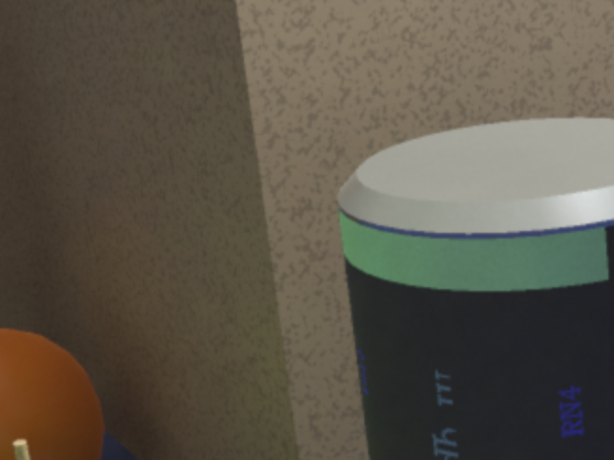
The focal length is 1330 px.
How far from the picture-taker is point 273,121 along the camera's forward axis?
29.5cm

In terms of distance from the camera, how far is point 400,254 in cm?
22.3

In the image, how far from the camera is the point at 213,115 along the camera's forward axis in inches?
12.20

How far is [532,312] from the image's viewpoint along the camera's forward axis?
0.707 ft

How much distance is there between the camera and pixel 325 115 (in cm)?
30.2

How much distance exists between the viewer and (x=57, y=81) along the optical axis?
0.403 m

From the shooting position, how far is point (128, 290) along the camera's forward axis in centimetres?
39.2

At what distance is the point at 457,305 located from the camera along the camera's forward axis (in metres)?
0.219

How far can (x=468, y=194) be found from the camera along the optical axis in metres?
0.221

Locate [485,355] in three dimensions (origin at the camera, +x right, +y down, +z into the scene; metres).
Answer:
(0.029, 0.020, 0.220)
